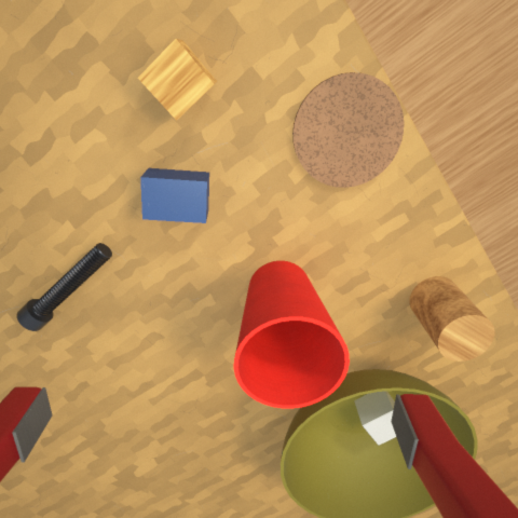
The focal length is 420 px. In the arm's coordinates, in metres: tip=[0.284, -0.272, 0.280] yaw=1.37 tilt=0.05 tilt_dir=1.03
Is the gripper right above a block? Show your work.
Block: at (175, 195)
Where the gripper would land: (234, 182)
Offset right in the picture ≈ -0.043 m
Offset up in the picture ≈ -0.003 m
Picture right, in the arm's axes = (cos(yaw), sin(yaw)) = (cos(1.37), sin(1.37)) = (0.199, 0.980)
Picture up, in the arm's axes = (-sin(yaw), cos(yaw)) = (-0.980, 0.199)
Move = offset right × picture right + offset up × picture up = -0.043 × (0.199, 0.980) + (-0.003) × (-0.980, 0.199) = (-0.006, -0.043) m
Target = tip + move = (0.284, -0.272) + (-0.006, -0.043) = (0.278, -0.315) m
Length of the move = √((-0.006)² + (-0.043)²) = 0.043 m
Lined up (within 0.02 m)? 0.043 ≥ 0.02, so no
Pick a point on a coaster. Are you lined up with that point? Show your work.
Coaster: at (348, 130)
Where the gripper would land: (234, 182)
Offset right in the picture ≈ 0.087 m
Offset up in the picture ≈ 0.043 m
Picture right, in the arm's axes = (cos(yaw), sin(yaw)) = (cos(1.37), sin(1.37)) = (0.199, 0.980)
Picture up, in the arm's axes = (-sin(yaw), cos(yaw)) = (-0.980, 0.199)
Move = offset right × picture right + offset up × picture up = 0.087 × (0.199, 0.980) + 0.043 × (-0.980, 0.199) = (-0.025, 0.094) m
Target = tip + move = (0.284, -0.272) + (-0.025, 0.094) = (0.259, -0.178) m
Length of the move = √((-0.025)² + 0.094²) = 0.097 m
Lined up (within 0.02 m)? 0.097 ≥ 0.02, so no
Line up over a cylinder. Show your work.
Cylinder: at (451, 318)
Where the gripper would land: (234, 182)
Offset right in the picture ≈ 0.171 m
Offset up in the picture ≈ -0.092 m
Picture right, in the arm's axes = (cos(yaw), sin(yaw)) = (cos(1.37), sin(1.37)) = (0.199, 0.980)
Picture up, in the arm's axes = (-sin(yaw), cos(yaw)) = (-0.980, 0.199)
Move = offset right × picture right + offset up × picture up = 0.171 × (0.199, 0.980) + (-0.092) × (-0.980, 0.199) = (0.124, 0.149) m
Target = tip + move = (0.284, -0.272) + (0.124, 0.149) = (0.408, -0.123) m
Length of the move = √(0.124² + 0.149²) = 0.194 m
Already lined up (within 0.02 m)? 0.194 ≥ 0.02, so no
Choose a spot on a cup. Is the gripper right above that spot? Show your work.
Cup: at (288, 348)
Where the gripper would land: (234, 182)
Offset right in the picture ≈ 0.045 m
Offset up in the picture ≈ -0.128 m
Picture right, in the arm's axes = (cos(yaw), sin(yaw)) = (cos(1.37), sin(1.37)) = (0.199, 0.980)
Picture up, in the arm's axes = (-sin(yaw), cos(yaw)) = (-0.980, 0.199)
Move = offset right × picture right + offset up × picture up = 0.045 × (0.199, 0.980) + (-0.128) × (-0.980, 0.199) = (0.134, 0.019) m
Target = tip + move = (0.284, -0.272) + (0.134, 0.019) = (0.418, -0.253) m
Length of the move = √(0.134² + 0.019²) = 0.135 m
Lined up (within 0.02 m)? 0.135 ≥ 0.02, so no
